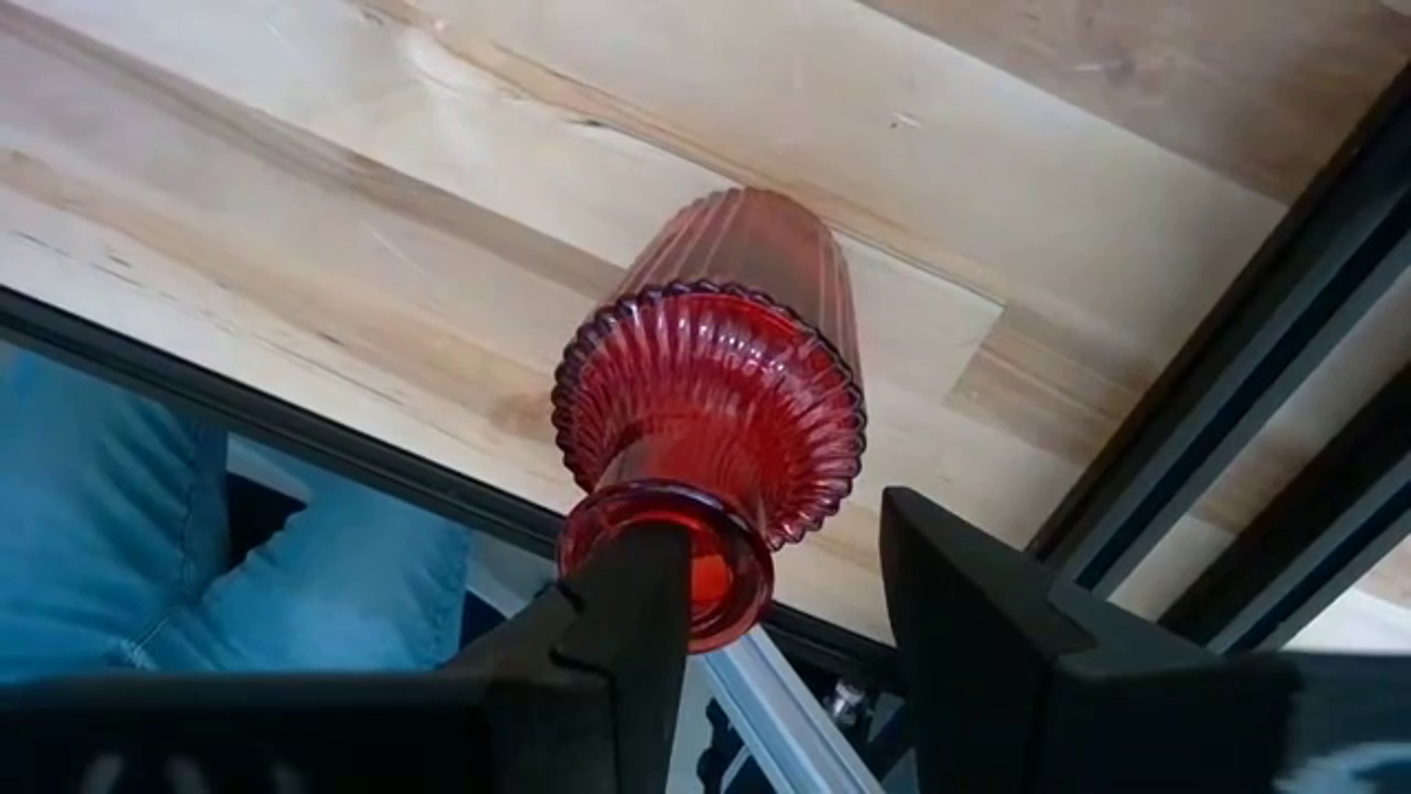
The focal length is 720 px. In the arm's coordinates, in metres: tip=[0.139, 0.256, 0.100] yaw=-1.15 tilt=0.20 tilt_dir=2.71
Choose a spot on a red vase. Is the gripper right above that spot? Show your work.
Red vase: at (708, 393)
Where the gripper would land: (791, 478)
Offset right in the image ≈ -0.015 m
Offset up in the image ≈ 0.010 m
Image right, in the arm's axes = (cos(yaw), sin(yaw)) = (cos(-1.15), sin(-1.15)) = (0.408, -0.913)
Image up, in the arm's axes = (-sin(yaw), cos(yaw)) = (0.913, 0.408)
Move = offset right · image right + offset up · image up = -0.015 · (0.408, -0.913) + 0.010 · (0.913, 0.408) = (0.003, 0.018) m
Target = tip + move = (0.139, 0.256) + (0.003, 0.018) = (0.142, 0.274) m
Length of the move = √(0.003² + 0.018²) = 0.018 m
Lined up (within 0.02 m)? 0.018 < 0.02, so yes
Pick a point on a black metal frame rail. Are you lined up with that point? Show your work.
Black metal frame rail: at (1330, 261)
Where the gripper would land: (791, 478)
Offset right in the image ≈ 0.125 m
Offset up in the image ≈ 0.017 m
Image right, in the arm's axes = (cos(yaw), sin(yaw)) = (cos(-1.15), sin(-1.15)) = (0.408, -0.913)
Image up, in the arm's axes = (-sin(yaw), cos(yaw)) = (0.913, 0.408)
Move = offset right · image right + offset up · image up = 0.125 · (0.408, -0.913) + 0.017 · (0.913, 0.408) = (0.067, -0.107) m
Target = tip + move = (0.139, 0.256) + (0.067, -0.107) = (0.206, 0.149) m
Length of the move = √(0.067² + (-0.107)²) = 0.126 m
Lined up (within 0.02 m)? 0.126 ≥ 0.02, so no
